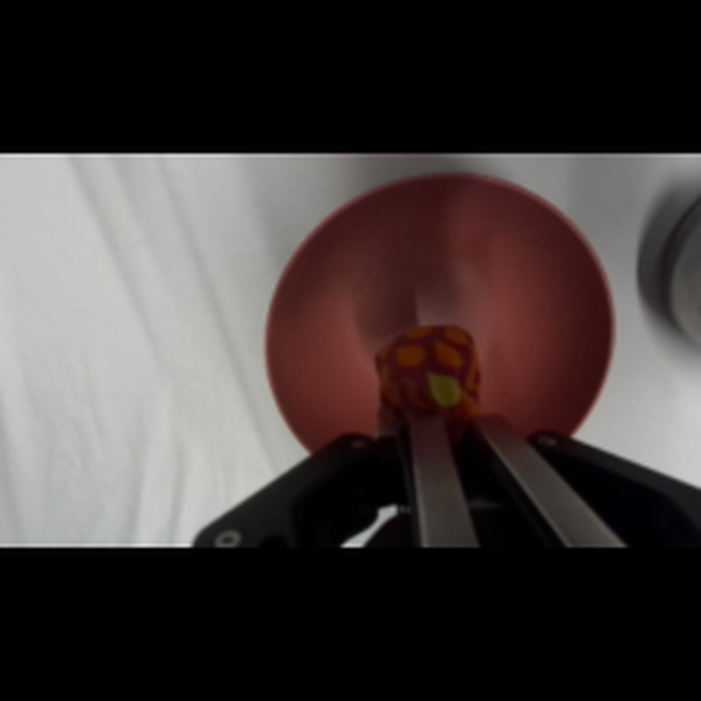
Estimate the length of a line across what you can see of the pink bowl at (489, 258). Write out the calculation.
Physical span ≈ 16.3 cm
Edges: (271, 319), (608, 298)
Span in the image = √((608 − 271)² + (319 − 298)²) = 338 px
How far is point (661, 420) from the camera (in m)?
0.259
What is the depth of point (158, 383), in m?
0.270
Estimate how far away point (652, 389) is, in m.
0.252
